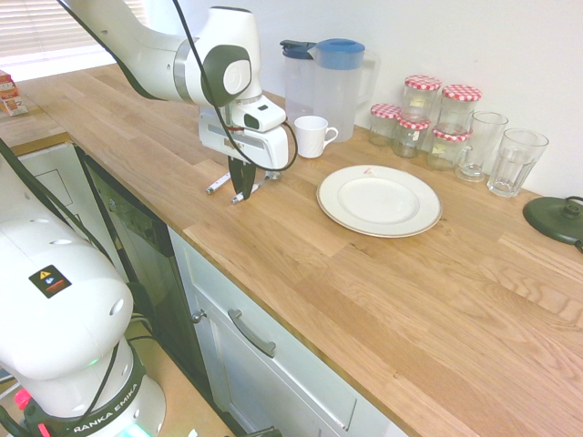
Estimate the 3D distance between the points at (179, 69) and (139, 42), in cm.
7.2
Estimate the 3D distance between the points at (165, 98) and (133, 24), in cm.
10.4
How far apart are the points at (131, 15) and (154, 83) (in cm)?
8.7
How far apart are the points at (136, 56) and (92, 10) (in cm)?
10.5
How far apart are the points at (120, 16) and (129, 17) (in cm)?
1.9
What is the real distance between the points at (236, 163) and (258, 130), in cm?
12.5
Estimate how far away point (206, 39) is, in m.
0.493
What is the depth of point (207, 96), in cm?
50.0
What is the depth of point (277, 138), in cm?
61.7
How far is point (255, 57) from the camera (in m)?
0.572
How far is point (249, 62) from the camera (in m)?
0.532
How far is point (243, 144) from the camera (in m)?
0.659
